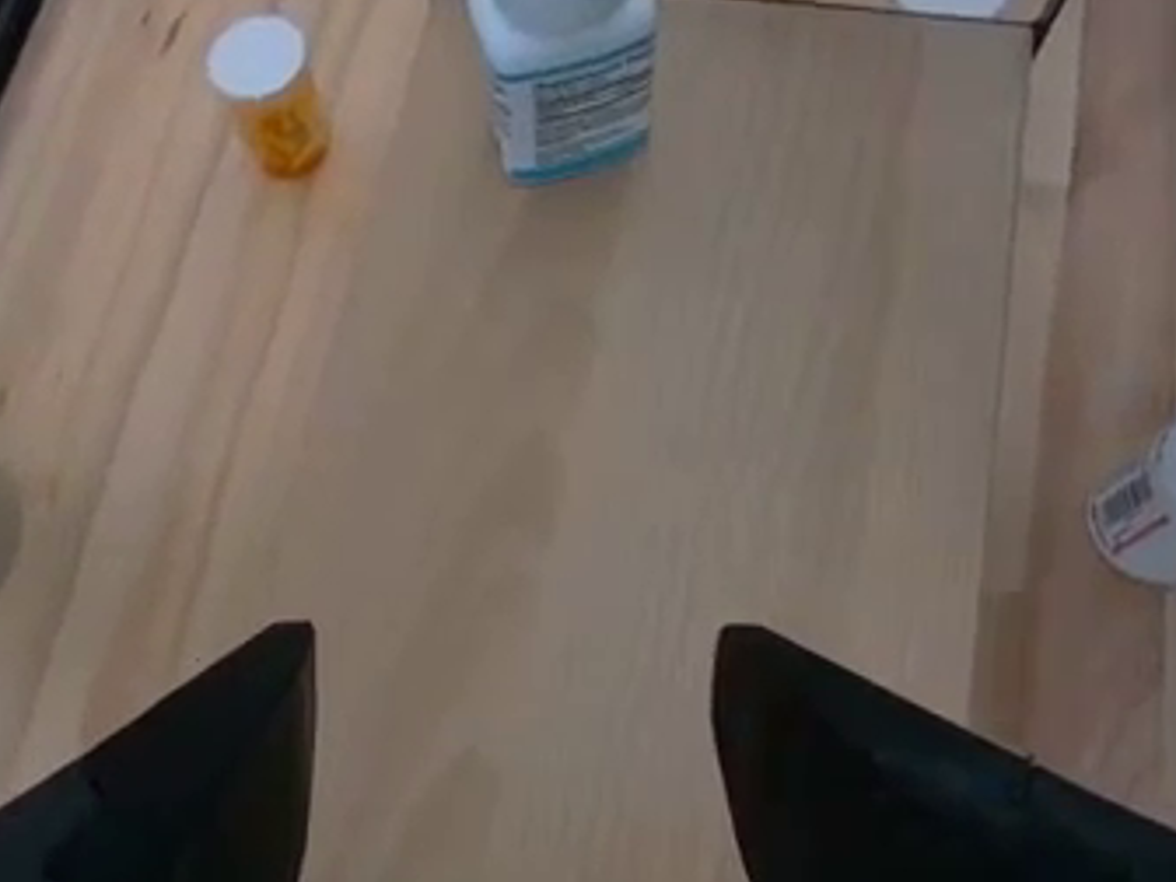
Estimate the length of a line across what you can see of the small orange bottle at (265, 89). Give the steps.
Physical size ≈ 7.3 cm
Endpoints: (245, 18), (290, 176)
Apparent size = √((290 - 245)² + (176 - 18)²) = 164 px
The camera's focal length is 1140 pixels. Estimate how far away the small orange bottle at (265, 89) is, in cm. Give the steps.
Depth = focal length · physical size / apparent size = 1140 · 7.3 / 164 = 50.7 cm
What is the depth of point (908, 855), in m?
0.073
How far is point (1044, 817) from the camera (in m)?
0.068
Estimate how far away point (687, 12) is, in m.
0.377
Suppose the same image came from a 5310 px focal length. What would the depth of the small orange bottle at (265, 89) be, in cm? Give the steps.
Depth = focal length · physical size / apparent size = 5310 · 7.3 / 164 = 236.4 cm
